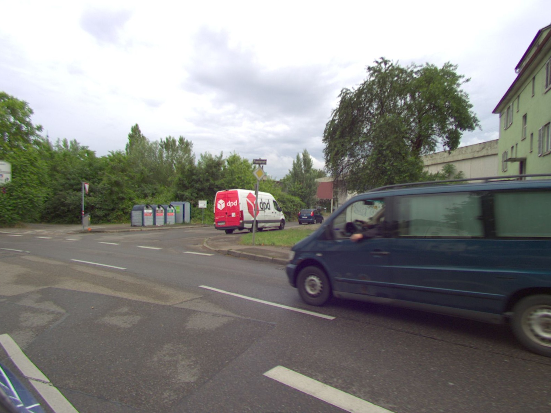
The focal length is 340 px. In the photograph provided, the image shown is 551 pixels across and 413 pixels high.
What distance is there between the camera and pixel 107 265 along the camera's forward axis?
9.34 metres

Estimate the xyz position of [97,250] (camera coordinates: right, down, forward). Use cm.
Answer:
(-673, 162, 1303)

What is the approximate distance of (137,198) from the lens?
34.1 m

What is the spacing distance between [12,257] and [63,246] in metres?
3.99

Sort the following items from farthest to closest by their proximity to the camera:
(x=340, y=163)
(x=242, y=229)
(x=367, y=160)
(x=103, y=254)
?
(x=242, y=229) > (x=340, y=163) > (x=367, y=160) > (x=103, y=254)

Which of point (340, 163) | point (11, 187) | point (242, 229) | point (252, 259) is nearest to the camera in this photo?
point (252, 259)

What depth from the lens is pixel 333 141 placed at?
1480cm

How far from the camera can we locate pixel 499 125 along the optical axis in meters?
26.4

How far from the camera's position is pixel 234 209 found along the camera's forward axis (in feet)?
64.1

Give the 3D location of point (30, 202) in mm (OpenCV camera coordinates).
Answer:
(-17885, -277, 25212)

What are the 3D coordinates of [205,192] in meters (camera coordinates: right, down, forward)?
(-7.15, -1.40, 34.84)

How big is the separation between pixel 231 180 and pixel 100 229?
49.3 feet

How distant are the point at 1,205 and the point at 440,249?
95.5 feet

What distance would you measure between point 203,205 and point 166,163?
13.3m

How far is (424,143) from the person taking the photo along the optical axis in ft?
49.8

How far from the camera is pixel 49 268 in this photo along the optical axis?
8910 millimetres

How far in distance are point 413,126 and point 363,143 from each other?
2559 millimetres

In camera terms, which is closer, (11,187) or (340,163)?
(340,163)

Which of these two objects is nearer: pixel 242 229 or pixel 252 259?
pixel 252 259

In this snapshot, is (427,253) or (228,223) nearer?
(427,253)

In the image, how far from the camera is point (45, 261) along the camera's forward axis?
397 inches

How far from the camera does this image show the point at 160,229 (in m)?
24.8

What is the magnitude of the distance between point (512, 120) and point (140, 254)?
932 inches
